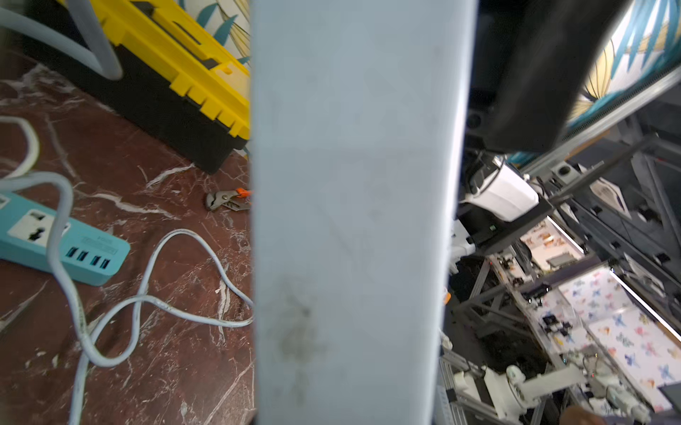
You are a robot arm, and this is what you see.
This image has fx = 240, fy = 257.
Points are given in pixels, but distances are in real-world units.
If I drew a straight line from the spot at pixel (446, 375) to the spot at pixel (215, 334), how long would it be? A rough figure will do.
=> 73 cm.
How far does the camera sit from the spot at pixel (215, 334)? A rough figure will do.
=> 36 cm.
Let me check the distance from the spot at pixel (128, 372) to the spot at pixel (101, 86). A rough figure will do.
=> 44 cm.
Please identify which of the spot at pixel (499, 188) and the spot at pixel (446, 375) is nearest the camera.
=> The spot at pixel (499, 188).
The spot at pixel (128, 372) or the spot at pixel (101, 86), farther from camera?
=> The spot at pixel (101, 86).
